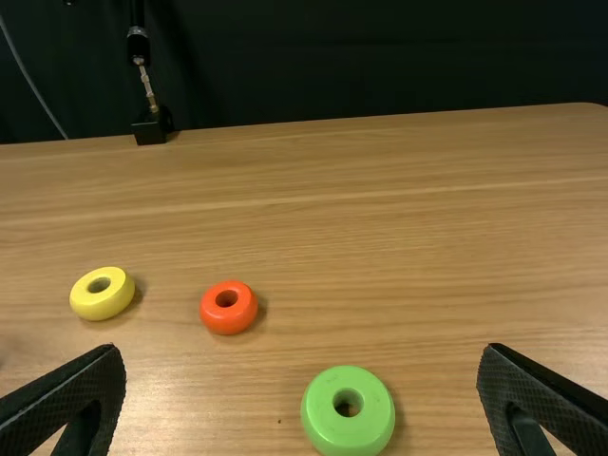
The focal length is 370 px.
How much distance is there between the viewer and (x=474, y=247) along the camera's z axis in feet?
1.09

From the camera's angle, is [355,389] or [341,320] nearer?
[355,389]

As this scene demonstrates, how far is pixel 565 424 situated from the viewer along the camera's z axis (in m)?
0.06

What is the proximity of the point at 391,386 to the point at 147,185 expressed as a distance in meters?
0.38

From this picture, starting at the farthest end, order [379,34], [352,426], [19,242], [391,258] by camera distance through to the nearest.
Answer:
[379,34] → [19,242] → [391,258] → [352,426]

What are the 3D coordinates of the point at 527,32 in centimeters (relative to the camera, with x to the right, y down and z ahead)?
(36.9, -31.7, 58.6)

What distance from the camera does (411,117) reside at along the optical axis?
583 millimetres

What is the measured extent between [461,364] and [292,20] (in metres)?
0.57

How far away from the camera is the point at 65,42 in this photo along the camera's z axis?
64.2cm

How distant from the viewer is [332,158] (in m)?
0.49

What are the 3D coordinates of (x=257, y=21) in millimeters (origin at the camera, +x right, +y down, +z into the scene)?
(-66, -345, 605)

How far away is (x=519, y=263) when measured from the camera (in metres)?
0.31

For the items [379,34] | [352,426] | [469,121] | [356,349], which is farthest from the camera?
[379,34]

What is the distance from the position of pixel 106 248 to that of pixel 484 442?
1.171 feet

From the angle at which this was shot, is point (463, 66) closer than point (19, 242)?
No

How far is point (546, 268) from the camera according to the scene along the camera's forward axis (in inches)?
12.03

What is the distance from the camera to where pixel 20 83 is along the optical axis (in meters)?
0.69

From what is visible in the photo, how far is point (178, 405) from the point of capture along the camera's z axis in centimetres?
23.5

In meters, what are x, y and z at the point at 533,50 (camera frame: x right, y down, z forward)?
(0.387, -0.295, 0.599)

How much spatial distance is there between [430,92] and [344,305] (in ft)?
1.67

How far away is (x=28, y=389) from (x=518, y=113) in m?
0.67

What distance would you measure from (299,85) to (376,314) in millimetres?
501

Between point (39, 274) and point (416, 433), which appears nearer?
point (416, 433)
